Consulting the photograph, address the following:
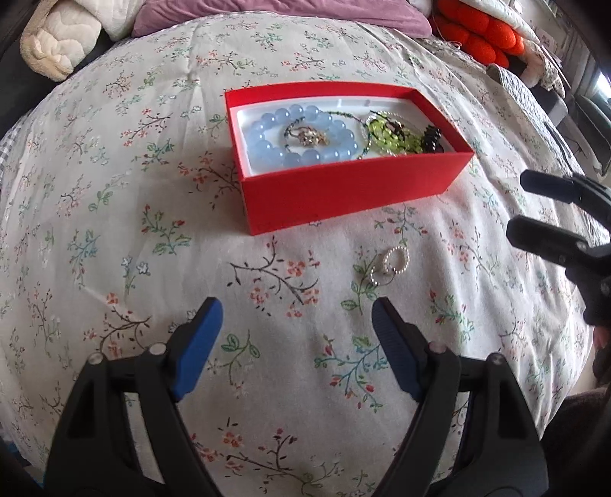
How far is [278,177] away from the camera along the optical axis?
0.361 feet

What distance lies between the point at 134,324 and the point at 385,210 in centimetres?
19.2

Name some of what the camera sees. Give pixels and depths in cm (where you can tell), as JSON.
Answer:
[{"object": "black clip", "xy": [431, 136], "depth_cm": 14.7}, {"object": "green bead bracelet", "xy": [393, 138]}, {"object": "orange cushion", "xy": [477, 34]}, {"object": "red box", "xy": [343, 190], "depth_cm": 13.7}, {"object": "pale blue bead bracelet", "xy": [267, 147]}]

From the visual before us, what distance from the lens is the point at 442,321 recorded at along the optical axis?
5.17 inches

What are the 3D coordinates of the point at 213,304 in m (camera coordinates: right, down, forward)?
(-0.038, 0.030, 0.102)

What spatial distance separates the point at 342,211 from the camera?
160mm

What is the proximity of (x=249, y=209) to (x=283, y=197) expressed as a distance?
2.0 centimetres

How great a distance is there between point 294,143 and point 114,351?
0.599 ft

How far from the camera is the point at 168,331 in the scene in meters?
0.12

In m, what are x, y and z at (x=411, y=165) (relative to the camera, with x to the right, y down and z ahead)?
(0.073, -0.048, 0.131)

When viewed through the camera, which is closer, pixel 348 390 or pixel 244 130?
pixel 348 390

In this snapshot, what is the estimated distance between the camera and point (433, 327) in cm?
13.1

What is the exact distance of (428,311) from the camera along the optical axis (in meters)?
0.14

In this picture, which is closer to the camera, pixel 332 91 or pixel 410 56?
pixel 332 91

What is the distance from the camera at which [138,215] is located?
0.15 m

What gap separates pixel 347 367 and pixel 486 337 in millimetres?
118

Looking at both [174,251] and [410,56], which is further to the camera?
[410,56]

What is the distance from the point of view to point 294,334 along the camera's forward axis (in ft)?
0.42
